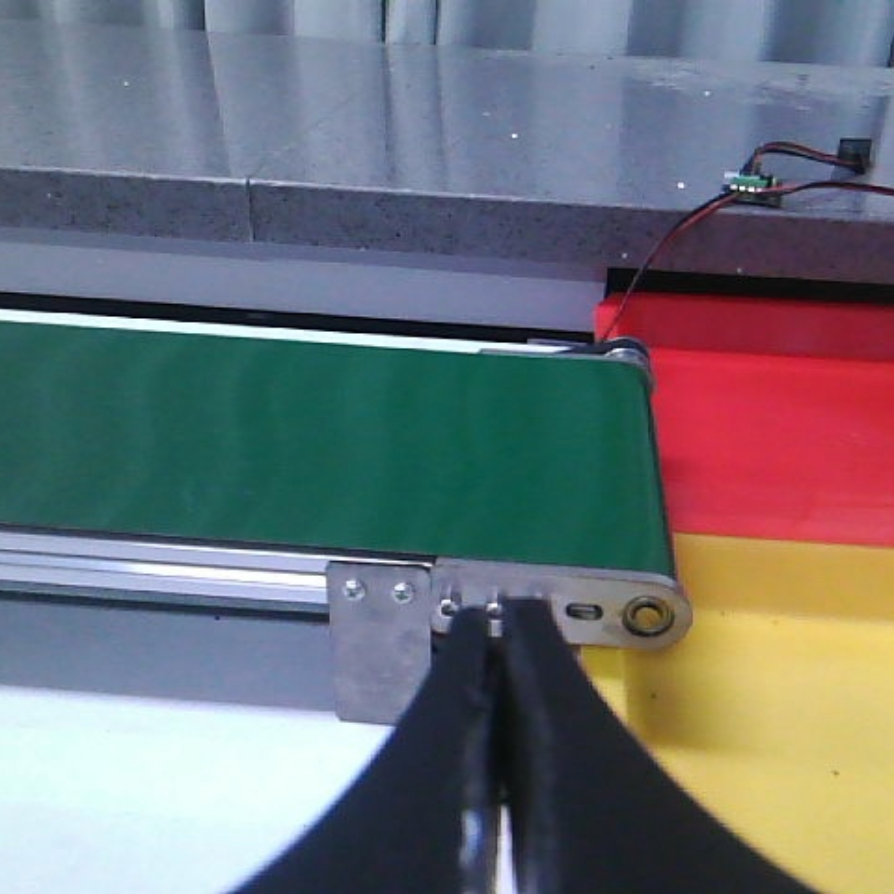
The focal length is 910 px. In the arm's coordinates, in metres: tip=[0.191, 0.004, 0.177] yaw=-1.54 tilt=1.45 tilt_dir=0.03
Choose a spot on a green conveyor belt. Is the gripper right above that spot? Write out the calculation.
Green conveyor belt: at (503, 457)
Where the gripper would land: below the picture
Gap right in the picture ≈ 0.002 m
Gap up in the picture ≈ 0.212 m
Picture right, in the arm's axes = (cos(yaw), sin(yaw)) = (cos(-1.54), sin(-1.54)) = (0.031, -1.000)
Picture up, in the arm's axes = (-sin(yaw), cos(yaw)) = (1.000, 0.031)
Move = gap right × picture right + gap up × picture up = 0.002 × (0.031, -1.000) + 0.212 × (1.000, 0.031) = (0.212, 0.005) m
Goal = tip + move = (0.191, 0.004) + (0.212, 0.005) = (0.403, 0.009) m
Distance to move = √(0.212² + 0.005²) = 0.212 m
Lined up (within 0.02 m)? 0.212 ≥ 0.02, so no
